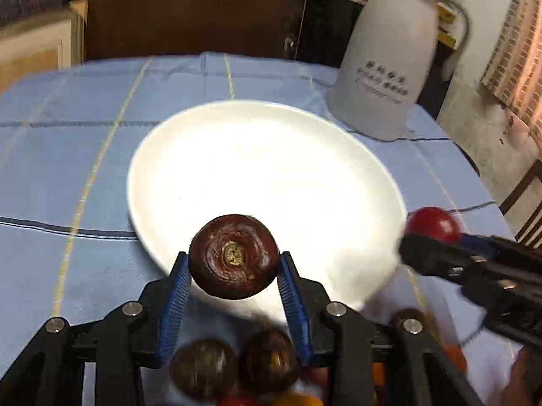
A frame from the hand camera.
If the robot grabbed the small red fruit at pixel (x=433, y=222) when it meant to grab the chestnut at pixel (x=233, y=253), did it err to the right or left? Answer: Right
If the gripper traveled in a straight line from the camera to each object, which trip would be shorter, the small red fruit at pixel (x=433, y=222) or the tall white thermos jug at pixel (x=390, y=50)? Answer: The small red fruit
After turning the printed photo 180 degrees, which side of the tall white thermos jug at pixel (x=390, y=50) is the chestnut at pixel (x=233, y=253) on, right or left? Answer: Right
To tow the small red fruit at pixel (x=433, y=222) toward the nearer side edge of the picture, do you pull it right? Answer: Yes
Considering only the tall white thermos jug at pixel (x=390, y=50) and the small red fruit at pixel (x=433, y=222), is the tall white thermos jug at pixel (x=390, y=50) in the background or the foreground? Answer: The background
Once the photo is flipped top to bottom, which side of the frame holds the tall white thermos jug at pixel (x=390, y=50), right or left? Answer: Right
